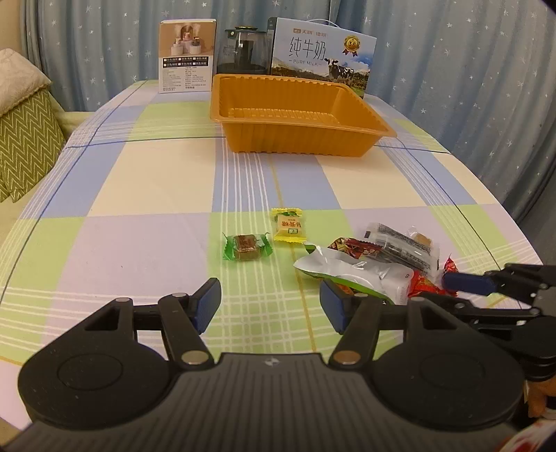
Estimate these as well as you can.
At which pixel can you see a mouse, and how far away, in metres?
No mouse visible.

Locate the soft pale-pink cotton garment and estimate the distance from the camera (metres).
Not in the image.

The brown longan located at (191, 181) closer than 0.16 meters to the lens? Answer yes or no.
No brown longan visible.

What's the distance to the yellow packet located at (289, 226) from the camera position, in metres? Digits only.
0.250

